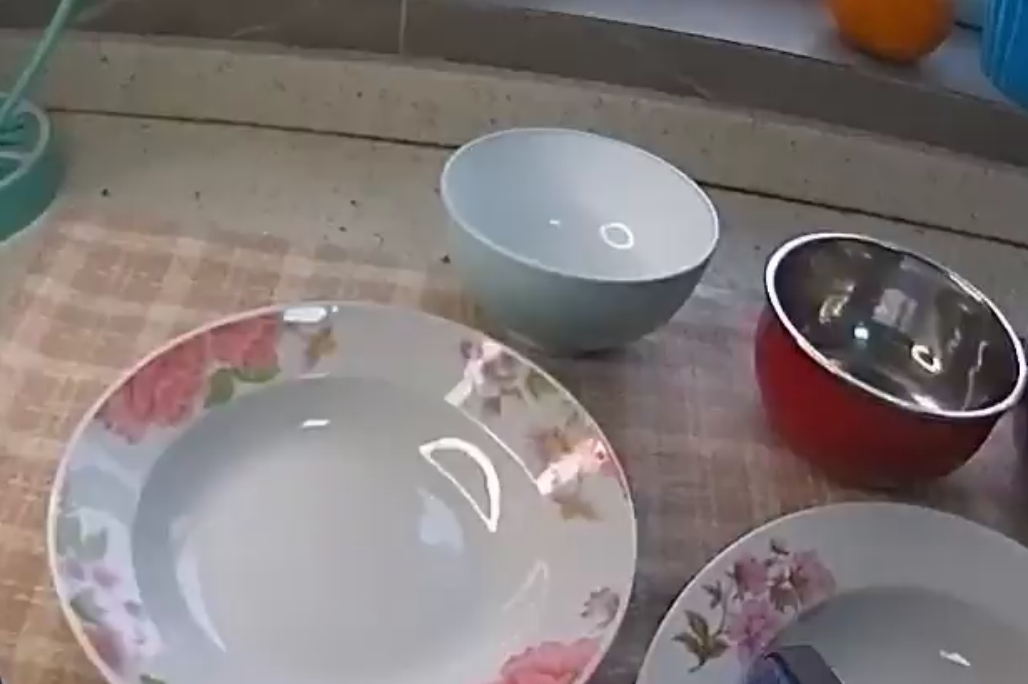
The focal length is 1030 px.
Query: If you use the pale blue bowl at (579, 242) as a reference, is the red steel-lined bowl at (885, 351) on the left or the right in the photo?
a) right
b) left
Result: a
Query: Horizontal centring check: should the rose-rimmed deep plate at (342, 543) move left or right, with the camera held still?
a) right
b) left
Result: a
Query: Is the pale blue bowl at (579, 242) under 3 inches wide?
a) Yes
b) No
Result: b
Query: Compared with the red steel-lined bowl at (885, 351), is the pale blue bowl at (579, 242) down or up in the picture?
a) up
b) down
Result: a
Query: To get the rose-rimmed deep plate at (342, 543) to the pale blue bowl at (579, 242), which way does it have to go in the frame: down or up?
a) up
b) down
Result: a
